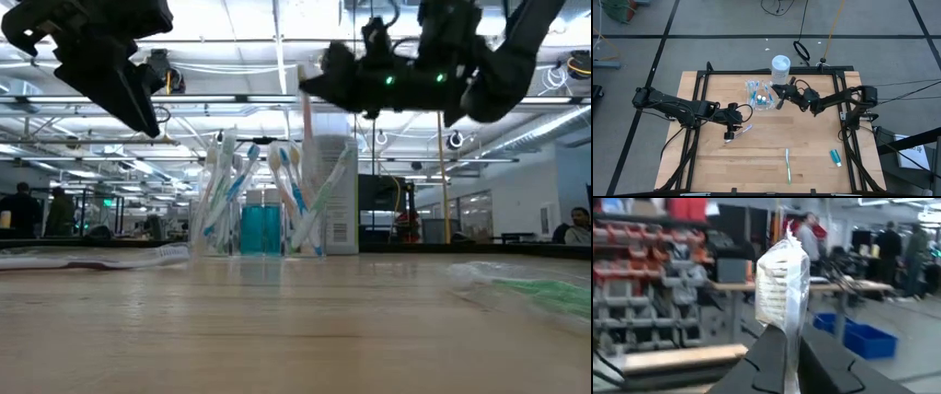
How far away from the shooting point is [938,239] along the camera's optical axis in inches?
213.96

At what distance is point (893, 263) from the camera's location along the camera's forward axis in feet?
16.82

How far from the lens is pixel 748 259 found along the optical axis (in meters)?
2.32

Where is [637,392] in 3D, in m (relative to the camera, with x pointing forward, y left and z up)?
(0.503, 0.226, -0.168)

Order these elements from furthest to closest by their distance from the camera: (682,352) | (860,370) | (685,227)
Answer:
(685,227) > (682,352) > (860,370)

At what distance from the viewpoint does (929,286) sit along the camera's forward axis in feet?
18.19

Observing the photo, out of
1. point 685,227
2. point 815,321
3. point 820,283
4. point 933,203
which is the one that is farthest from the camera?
point 933,203

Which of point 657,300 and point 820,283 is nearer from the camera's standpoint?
point 657,300

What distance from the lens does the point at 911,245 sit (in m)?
5.16

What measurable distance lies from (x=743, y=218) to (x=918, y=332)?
9.493 feet

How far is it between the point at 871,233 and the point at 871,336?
2669 millimetres

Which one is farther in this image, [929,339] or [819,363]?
[929,339]

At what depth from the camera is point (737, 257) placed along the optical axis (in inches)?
89.68

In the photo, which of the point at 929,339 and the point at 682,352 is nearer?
the point at 682,352

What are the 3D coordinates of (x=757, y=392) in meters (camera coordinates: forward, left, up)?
(0.058, 0.002, -0.019)

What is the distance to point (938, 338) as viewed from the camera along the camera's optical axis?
3790 millimetres

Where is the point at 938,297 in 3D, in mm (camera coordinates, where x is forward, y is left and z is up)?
(5700, -3347, -21)

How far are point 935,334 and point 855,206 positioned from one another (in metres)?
2.71

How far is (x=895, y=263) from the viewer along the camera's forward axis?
5138 millimetres

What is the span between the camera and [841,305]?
301.7cm

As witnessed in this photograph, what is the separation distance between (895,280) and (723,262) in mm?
4028

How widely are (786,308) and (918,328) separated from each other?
182.31 inches

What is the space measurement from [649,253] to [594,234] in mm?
358
